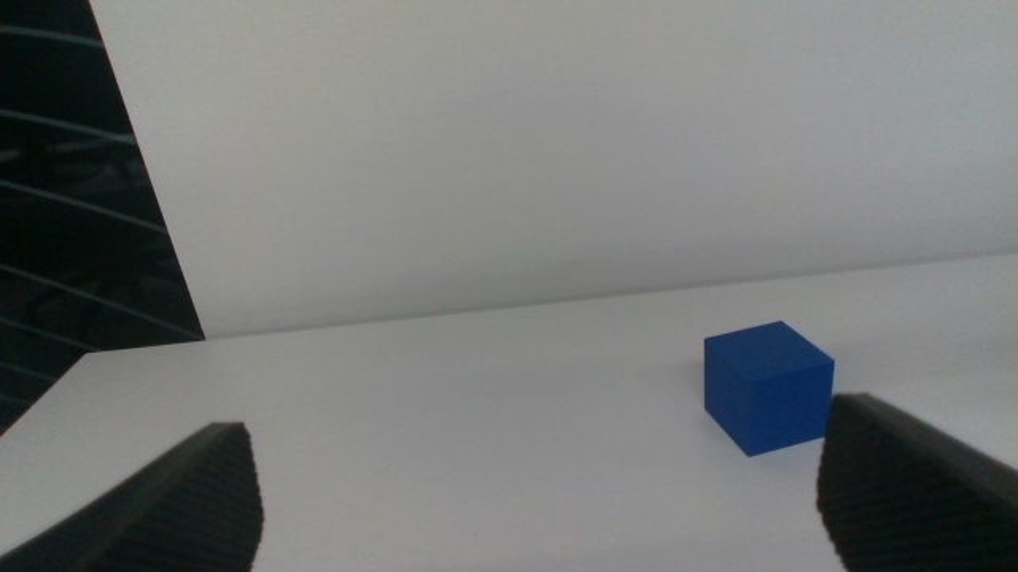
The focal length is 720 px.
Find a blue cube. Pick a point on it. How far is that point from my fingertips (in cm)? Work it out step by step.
Where the fingertips would meet: pixel (539, 462), depth ≈ 11.9 cm
Blue cube: pixel (769, 372), depth ≈ 38.9 cm
Ahead = object depth − fingertip depth = 38.9 − 11.9 = 27.0 cm
Right of the fingertips ≈ 13.2 cm
Down from the fingertips ≈ 1.6 cm
Distance = √(ahead² + right² + down²) = √(27.0² + 13.2² + 1.6²) = 30.1 cm
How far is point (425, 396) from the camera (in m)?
0.493
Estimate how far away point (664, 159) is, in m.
0.603
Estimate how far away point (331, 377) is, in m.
0.531
